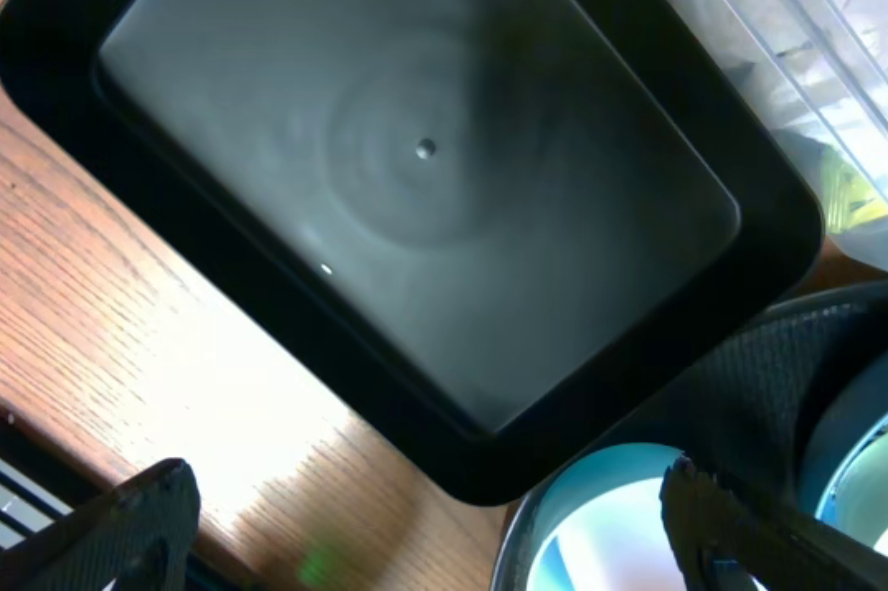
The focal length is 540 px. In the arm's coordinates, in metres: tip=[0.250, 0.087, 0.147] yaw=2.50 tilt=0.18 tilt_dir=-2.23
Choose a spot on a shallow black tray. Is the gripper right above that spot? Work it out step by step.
Shallow black tray: at (730, 243)
Where the gripper would land: (429, 274)
Error right in the picture ≈ 0.135 m
Error up in the picture ≈ 0.016 m
Picture right, in the arm's axes = (cos(yaw), sin(yaw)) = (cos(2.50), sin(2.50)) = (-0.801, 0.598)
Picture up, in the arm's axes = (-sin(yaw), cos(yaw)) = (-0.598, -0.801)
Move = error right · picture right + error up · picture up = 0.135 · (-0.801, 0.598) + 0.016 · (-0.598, -0.801) = (-0.118, 0.068) m
New position = tip + move = (0.250, 0.087) + (-0.118, 0.068) = (0.132, 0.155) m
Distance to move = √((-0.118)² + 0.068²) = 0.136 m
Lined up (within 0.02 m)? 0.136 ≥ 0.02, so no
